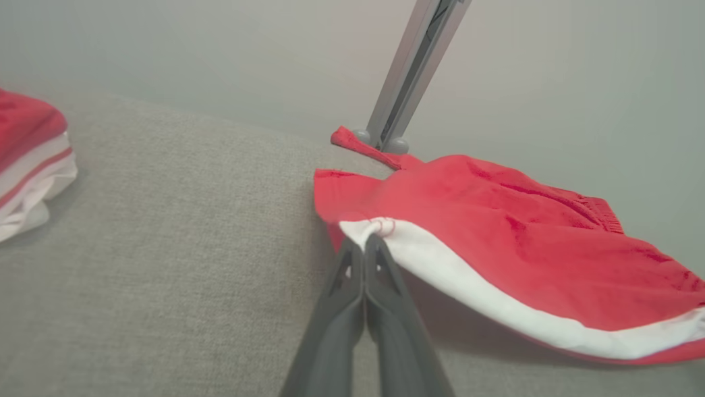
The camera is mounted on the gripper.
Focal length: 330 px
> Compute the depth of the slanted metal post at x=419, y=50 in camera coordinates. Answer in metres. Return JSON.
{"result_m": 0.502}
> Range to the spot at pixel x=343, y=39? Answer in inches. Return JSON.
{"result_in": 19.0}
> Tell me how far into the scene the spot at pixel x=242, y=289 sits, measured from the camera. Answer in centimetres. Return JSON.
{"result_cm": 16.0}
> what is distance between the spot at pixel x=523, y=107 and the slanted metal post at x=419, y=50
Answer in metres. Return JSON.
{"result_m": 0.210}
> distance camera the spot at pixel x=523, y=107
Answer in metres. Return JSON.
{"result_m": 0.561}
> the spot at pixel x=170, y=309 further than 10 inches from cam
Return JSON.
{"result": false}
